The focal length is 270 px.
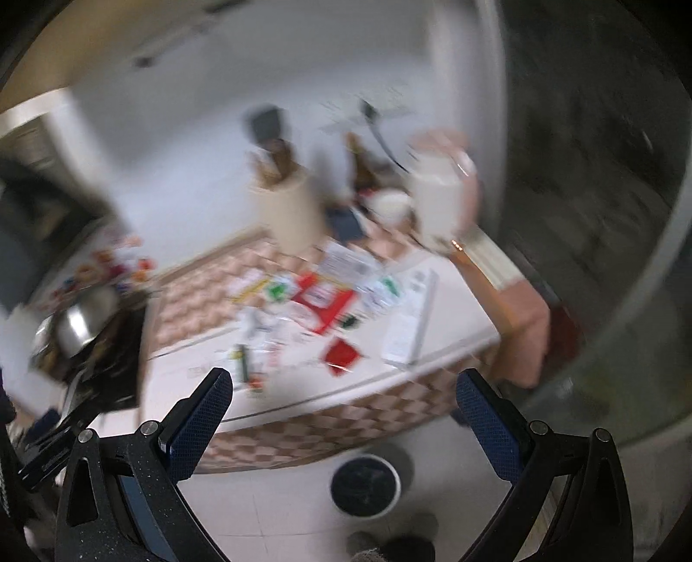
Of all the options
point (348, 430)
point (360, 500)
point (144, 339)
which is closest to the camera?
point (348, 430)

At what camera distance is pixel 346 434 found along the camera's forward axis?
1.823 ft

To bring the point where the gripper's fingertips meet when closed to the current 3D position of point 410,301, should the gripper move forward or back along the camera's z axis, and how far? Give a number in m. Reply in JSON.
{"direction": "forward", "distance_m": 0.365}

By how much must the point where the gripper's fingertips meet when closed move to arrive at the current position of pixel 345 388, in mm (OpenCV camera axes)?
(1, 131, 321)

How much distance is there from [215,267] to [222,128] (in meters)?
0.435

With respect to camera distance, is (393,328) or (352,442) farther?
(352,442)

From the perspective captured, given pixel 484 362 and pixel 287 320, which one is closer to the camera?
pixel 484 362

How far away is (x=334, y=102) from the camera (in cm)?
57.6

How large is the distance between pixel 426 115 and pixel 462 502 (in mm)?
1422

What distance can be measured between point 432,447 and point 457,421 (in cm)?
16.1

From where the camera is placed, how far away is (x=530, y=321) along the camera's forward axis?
1.440ft

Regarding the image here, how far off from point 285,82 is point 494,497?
159.9 centimetres

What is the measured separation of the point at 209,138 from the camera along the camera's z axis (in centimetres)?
55.9

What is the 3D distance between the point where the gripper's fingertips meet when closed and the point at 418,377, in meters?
0.354

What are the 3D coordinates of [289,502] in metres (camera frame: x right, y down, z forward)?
(-0.248, 0.958, 0.935)

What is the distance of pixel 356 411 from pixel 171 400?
443mm

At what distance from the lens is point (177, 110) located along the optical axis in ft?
1.529

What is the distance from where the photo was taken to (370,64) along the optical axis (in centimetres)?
50.4

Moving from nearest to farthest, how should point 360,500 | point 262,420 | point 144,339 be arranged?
point 262,420 → point 144,339 → point 360,500

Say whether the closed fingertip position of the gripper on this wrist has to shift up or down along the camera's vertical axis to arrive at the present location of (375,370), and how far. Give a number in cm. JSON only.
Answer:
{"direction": "down", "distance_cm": 10.0}

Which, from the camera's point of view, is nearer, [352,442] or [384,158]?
[352,442]

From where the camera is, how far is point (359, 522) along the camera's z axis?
2.710ft

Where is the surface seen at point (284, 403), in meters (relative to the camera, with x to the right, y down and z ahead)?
(-0.110, 0.205, 0.458)

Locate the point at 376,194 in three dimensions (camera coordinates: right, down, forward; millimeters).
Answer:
(90, -276, 708)

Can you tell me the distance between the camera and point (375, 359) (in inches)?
18.56

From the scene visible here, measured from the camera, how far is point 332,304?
1.887 ft

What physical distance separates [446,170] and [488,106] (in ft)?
0.896
